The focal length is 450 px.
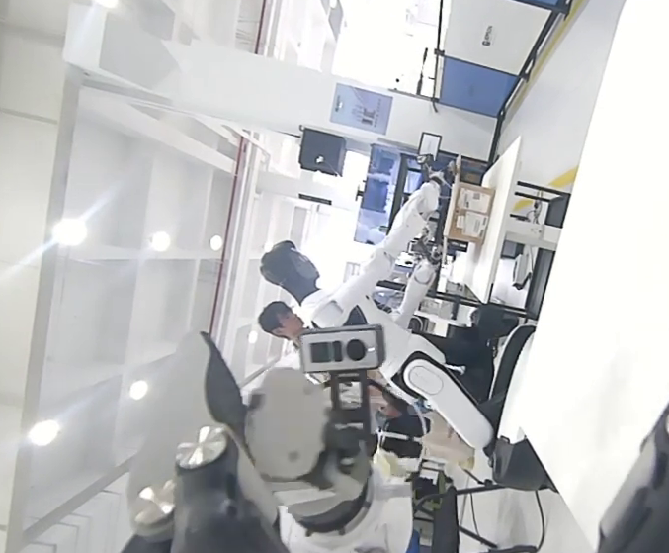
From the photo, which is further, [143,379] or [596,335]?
[143,379]

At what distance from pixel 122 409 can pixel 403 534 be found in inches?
202.83

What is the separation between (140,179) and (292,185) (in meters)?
1.481

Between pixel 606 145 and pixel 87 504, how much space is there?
543.7cm

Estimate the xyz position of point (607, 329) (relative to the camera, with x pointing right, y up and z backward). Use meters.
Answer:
(0.261, -0.052, -0.369)

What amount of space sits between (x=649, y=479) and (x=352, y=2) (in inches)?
246.46

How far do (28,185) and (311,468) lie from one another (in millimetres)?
4267

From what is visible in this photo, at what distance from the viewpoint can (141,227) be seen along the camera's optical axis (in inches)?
192.84

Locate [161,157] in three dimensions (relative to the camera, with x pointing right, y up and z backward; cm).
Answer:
(-149.4, 110.0, -495.3)

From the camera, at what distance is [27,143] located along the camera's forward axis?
3.943m

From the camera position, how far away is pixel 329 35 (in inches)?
222.56

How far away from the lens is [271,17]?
5.084 m

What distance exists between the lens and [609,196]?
0.418m

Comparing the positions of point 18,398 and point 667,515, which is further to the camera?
point 18,398

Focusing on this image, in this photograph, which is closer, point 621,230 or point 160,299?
point 621,230

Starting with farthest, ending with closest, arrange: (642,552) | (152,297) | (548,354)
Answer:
(152,297)
(548,354)
(642,552)

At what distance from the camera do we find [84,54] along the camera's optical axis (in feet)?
12.411

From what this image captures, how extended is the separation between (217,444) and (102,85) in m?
4.664

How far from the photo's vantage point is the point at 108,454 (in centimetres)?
499.5

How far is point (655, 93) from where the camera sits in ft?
1.163

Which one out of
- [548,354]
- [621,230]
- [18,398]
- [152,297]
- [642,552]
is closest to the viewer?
[642,552]

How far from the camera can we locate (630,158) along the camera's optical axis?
384 mm

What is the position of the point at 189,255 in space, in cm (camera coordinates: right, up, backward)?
(-138.4, 19.2, -530.7)
